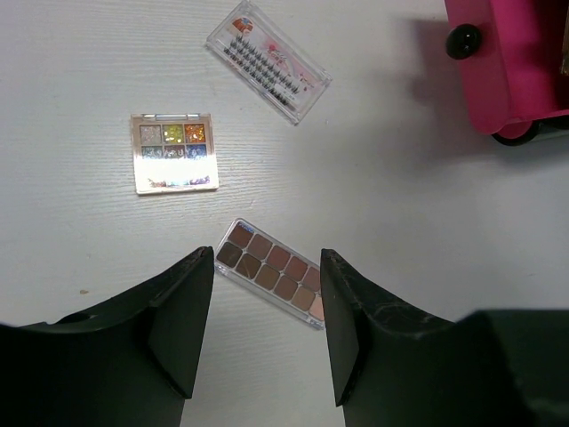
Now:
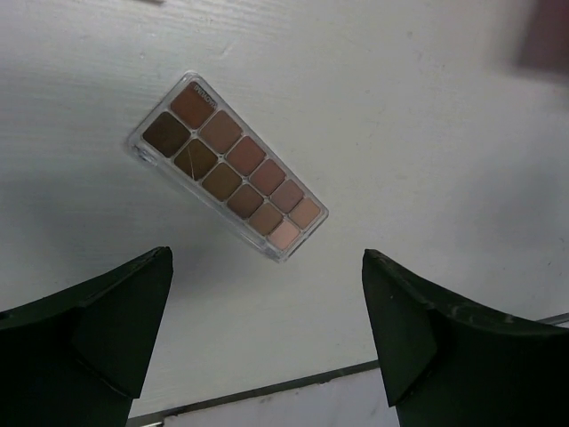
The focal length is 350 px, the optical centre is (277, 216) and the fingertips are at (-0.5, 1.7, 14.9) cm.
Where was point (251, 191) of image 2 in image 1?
[287, 280]
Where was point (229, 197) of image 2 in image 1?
[274, 286]
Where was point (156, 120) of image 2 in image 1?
[222, 248]
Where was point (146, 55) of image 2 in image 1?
[212, 216]
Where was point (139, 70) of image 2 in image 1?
[210, 225]
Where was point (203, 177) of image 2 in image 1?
[255, 276]
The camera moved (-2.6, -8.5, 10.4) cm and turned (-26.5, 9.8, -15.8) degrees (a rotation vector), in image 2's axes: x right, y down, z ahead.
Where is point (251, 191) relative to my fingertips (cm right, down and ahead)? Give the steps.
In image 1: (287, 280)
Lens distortion: small
With the camera's turn undone = (287, 280) rotated by (26.5, -9.8, 15.8) degrees = (231, 108)
Parallax in y = 108 - 191 = -83 px
Pixels from centre = 108 - 216 = -108 px
Depth = (focal length * move down - pixels from centre * move ahead) / parallax = (350 * (-8.5) - (-108) * 10.4) / (-83) = (-2975 - (-1123.2)) / (-83) = -1851.8 / (-83) = 22.3 cm
Right of the camera = (x - centre x) * depth / focal length = (251 - 277) * 22.3 / 350 = -1.7 cm
Down from the camera = (y - centre y) * depth / focal length = (191 - 216) * 22.3 / 350 = -1.6 cm
From the fingertips = (right, down, depth) - fingertips = (-1.7, -1.6, 22.3) - (-0.5, 1.7, 14.9) = (-1.2, -3.3, 7.4) cm
Between the fingers? no
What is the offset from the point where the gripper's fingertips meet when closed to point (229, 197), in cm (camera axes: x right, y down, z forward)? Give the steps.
In image 1: (274, 286)
Lens distortion: small
With the camera's turn undone = (274, 286) rotated by (26.5, -9.8, 15.8) degrees = (216, 110)
Parallax in y = 110 - 197 = -87 px
Pixels from centre = 110 - 216 = -106 px
Depth = (focal length * move down - pixels from centre * move ahead) / parallax = (350 * (-8.5) - (-106) * 10.4) / (-87) = (-2975 - (-1102.4)) / (-87) = -1872.6 / (-87) = 21.5 cm
Right of the camera = (x - centre x) * depth / focal length = (229 - 277) * 21.5 / 350 = -2.9 cm
Down from the camera = (y - centre y) * depth / focal length = (197 - 216) * 21.5 / 350 = -1.2 cm
From the fingertips = (right, down, depth) - fingertips = (-2.9, -1.2, 21.5) - (-0.5, 1.7, 14.9) = (-2.4, -2.9, 6.6) cm
Between the fingers? no
